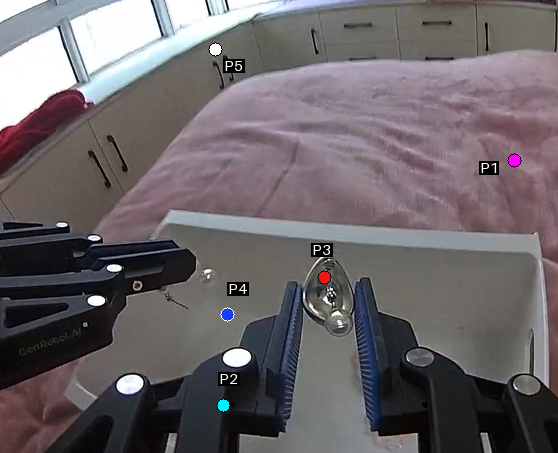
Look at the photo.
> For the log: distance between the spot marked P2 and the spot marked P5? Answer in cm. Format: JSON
{"value_cm": 153.0}
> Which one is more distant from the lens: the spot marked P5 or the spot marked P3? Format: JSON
{"value": "spot marked P5"}
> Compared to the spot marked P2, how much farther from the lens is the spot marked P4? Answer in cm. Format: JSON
{"value_cm": 27.5}
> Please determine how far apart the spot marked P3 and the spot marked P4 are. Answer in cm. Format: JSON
{"value_cm": 23.0}
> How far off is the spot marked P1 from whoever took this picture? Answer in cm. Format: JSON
{"value_cm": 34.5}
